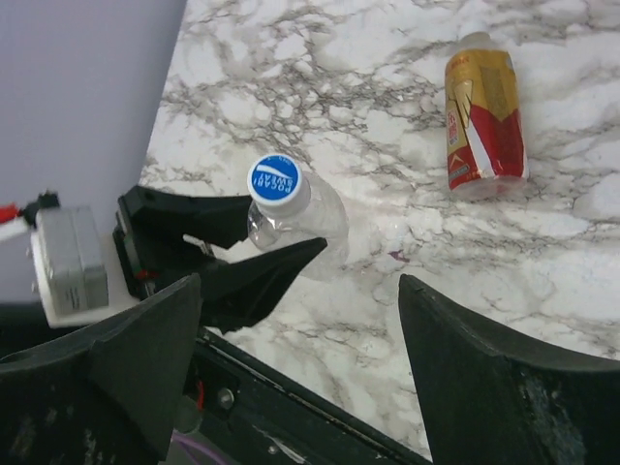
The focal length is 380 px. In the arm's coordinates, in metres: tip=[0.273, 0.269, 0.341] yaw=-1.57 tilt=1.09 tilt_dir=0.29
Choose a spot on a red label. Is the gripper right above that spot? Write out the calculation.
Red label: pixel (483, 121)
Where the gripper would land: (450, 286)
Offset right in the picture ≈ 0.055 m
Offset up in the picture ≈ 0.155 m
Picture right, in the arm's axes = (cos(yaw), sin(yaw)) = (cos(-1.57), sin(-1.57)) = (0.001, -1.000)
Picture up, in the arm's axes = (-sin(yaw), cos(yaw)) = (1.000, 0.001)
Move = offset right × picture right + offset up × picture up = 0.055 × (0.001, -1.000) + 0.155 × (1.000, 0.001) = (0.155, -0.055) m
Target = tip + move = (0.273, 0.269) + (0.155, -0.055) = (0.428, 0.214) m
Length of the move = √(0.155² + (-0.055)²) = 0.164 m
Lined up (within 0.02 m)? 0.164 ≥ 0.02, so no
